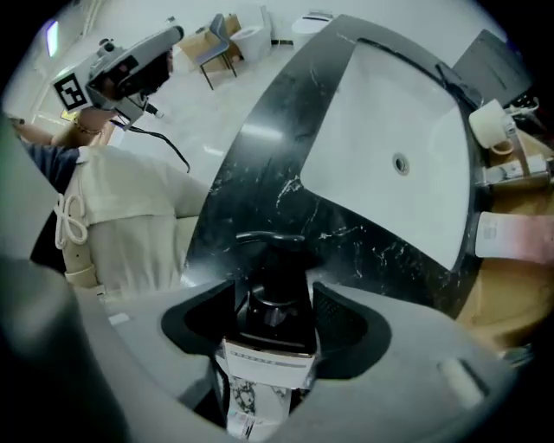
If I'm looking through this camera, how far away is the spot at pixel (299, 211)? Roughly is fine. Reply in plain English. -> Along the camera's viewing axis, the spot at pixel (299, 211) is 0.13 m out.
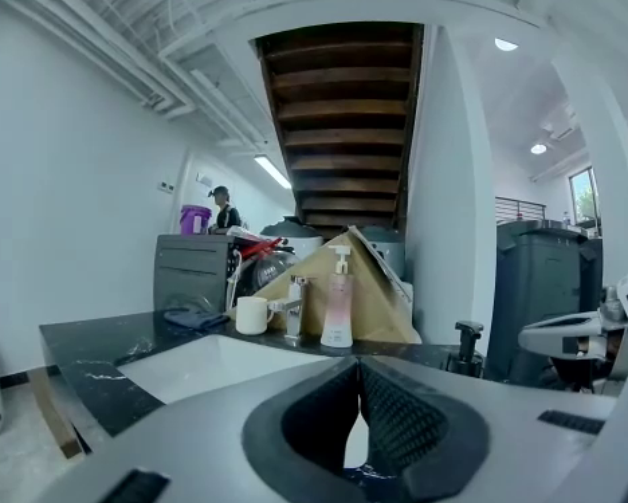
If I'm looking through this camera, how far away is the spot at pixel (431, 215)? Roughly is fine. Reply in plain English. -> Along the camera's viewing axis, the spot at pixel (431, 215) is 1.30 m out.
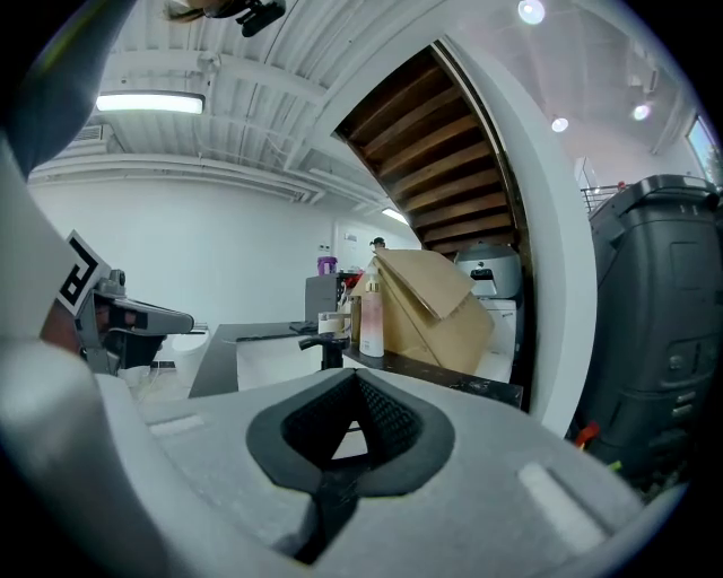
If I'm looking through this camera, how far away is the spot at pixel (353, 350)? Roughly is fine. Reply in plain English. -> Along the camera's viewing axis, the spot at pixel (353, 350) is 0.52 m out.
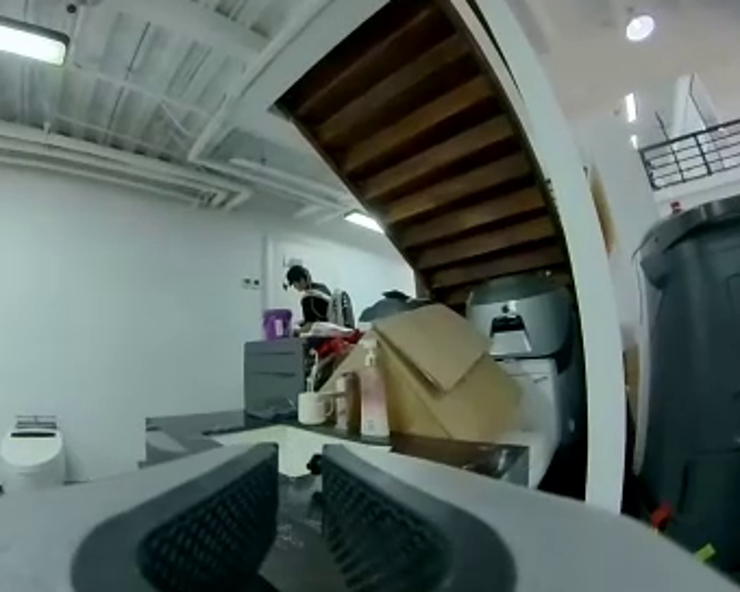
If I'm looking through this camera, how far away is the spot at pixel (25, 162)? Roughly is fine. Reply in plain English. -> Along the camera's viewing axis, the spot at pixel (25, 162) is 1.49 m out.
